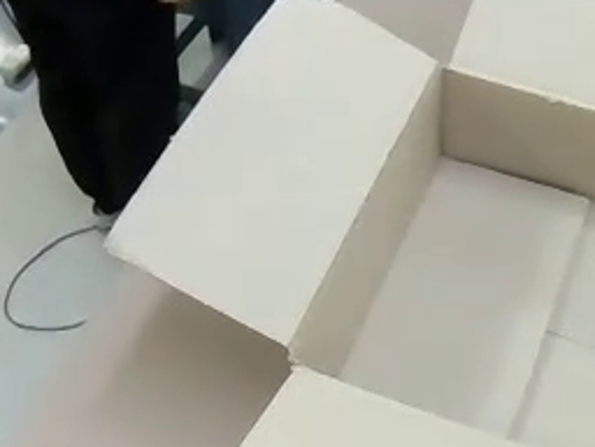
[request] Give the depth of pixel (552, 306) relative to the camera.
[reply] around 579 mm
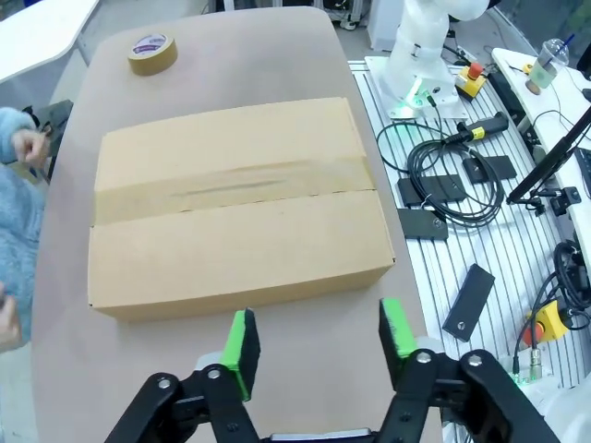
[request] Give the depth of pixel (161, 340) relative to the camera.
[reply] around 408 mm
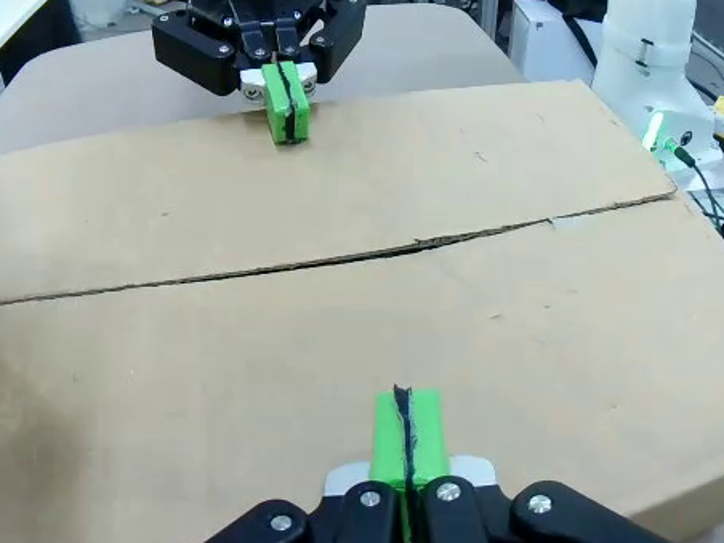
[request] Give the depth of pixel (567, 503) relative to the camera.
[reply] around 94 mm
